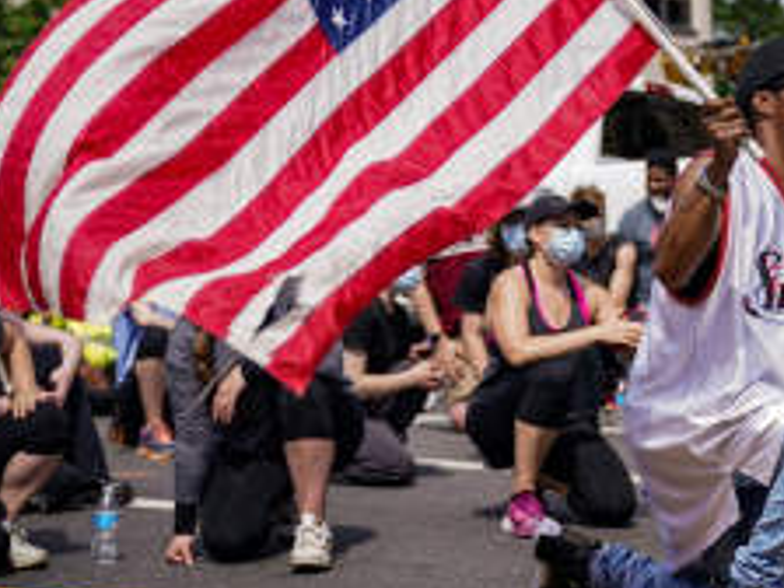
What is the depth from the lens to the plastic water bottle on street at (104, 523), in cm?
748.4
